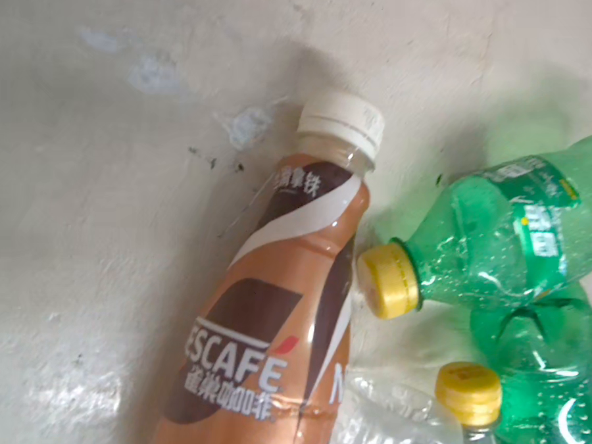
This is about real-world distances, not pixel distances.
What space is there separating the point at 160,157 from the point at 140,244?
30 millimetres

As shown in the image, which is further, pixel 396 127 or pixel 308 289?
pixel 396 127

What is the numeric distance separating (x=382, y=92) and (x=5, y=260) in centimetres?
15.4

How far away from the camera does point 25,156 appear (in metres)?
0.152

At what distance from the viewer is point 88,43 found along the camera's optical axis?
0.507 feet

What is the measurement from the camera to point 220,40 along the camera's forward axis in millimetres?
169

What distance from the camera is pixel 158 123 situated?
0.165 metres

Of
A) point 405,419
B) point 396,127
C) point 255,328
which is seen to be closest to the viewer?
point 255,328

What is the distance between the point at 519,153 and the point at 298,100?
133 mm

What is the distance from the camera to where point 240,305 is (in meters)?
0.142

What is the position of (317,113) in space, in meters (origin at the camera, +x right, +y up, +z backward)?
(0.008, 0.036, -0.160)

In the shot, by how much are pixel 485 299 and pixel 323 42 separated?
12.2 cm

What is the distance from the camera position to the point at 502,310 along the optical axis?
19.8cm

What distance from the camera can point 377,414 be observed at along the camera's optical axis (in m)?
0.165

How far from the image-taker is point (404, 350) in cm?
22.0

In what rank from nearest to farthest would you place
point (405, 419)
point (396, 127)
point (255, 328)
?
1. point (255, 328)
2. point (405, 419)
3. point (396, 127)

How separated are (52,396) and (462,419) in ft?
0.538

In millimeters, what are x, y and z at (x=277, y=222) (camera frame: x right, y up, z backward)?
(-5, 0, -152)

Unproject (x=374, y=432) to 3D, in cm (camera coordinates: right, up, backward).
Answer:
(3.0, -7.5, -16.2)

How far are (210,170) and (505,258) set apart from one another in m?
0.123

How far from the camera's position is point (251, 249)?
15.1cm

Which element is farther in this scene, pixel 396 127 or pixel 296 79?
pixel 396 127

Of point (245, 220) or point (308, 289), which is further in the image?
point (245, 220)
